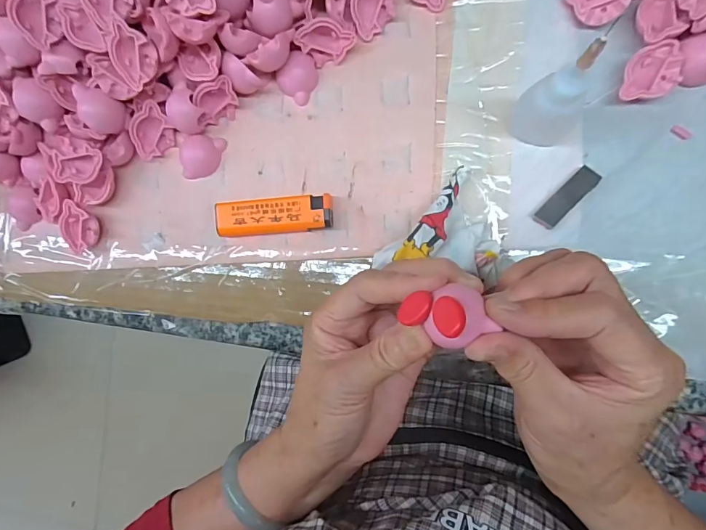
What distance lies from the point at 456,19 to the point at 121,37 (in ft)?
0.69

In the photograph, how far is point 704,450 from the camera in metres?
0.90

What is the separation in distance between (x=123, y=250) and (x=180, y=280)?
52mm

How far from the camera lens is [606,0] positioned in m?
0.26

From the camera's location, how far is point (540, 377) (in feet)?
0.59

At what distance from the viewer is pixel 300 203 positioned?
0.28m

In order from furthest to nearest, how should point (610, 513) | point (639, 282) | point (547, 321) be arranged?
point (639, 282) > point (610, 513) > point (547, 321)

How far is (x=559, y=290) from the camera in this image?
0.597 feet

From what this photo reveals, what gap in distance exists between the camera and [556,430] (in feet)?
0.60

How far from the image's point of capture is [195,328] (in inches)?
12.03

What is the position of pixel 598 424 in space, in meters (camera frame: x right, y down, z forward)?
(0.106, 0.069, 0.179)

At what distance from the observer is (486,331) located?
17.7 centimetres

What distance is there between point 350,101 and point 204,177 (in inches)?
4.60

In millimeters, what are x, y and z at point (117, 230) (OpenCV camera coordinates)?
(-179, -25, 312)

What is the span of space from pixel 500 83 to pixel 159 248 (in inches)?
10.19

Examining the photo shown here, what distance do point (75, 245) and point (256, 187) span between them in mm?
142

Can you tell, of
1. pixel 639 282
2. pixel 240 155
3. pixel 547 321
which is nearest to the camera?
pixel 547 321

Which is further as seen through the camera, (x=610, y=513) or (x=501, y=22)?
(x=501, y=22)

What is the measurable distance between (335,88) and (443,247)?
0.13 meters

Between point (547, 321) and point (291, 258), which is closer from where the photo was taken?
point (547, 321)

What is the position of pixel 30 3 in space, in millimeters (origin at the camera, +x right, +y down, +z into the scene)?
(-200, -161, 261)

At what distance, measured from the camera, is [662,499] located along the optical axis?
0.684 ft

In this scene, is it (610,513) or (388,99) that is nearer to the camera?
(610,513)
